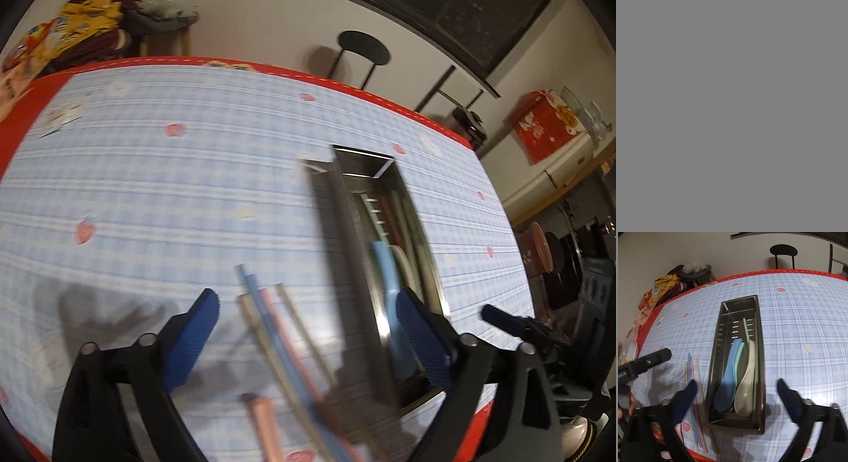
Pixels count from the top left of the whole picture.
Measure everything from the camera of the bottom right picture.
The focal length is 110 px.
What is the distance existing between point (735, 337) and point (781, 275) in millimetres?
320

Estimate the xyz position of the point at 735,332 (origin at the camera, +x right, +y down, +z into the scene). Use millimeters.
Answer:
(6, -34, 260)

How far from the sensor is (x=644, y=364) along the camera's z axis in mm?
99

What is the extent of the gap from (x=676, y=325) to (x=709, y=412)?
0.35 m

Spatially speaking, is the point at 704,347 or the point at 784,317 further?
the point at 704,347

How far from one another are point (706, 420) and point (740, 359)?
0.13 meters

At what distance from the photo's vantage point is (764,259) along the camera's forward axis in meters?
0.82

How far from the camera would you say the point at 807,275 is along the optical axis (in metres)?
0.29

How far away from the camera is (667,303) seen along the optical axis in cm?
57.0

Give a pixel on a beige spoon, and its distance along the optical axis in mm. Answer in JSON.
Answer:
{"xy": [745, 388], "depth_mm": 177}

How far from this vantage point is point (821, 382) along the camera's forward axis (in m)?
0.14

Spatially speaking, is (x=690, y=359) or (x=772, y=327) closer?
(x=772, y=327)

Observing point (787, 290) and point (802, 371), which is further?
point (787, 290)

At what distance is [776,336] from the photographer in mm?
218

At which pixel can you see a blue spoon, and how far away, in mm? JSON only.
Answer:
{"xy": [728, 377], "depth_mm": 185}

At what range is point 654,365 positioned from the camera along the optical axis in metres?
0.12

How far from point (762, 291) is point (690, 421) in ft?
1.33

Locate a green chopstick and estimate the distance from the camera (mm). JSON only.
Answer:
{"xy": [746, 330], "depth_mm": 244}

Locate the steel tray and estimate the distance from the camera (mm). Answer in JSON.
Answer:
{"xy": [717, 345], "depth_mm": 216}

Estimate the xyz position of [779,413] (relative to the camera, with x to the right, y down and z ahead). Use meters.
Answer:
(0.078, 0.114, 0.147)

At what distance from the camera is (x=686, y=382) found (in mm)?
237
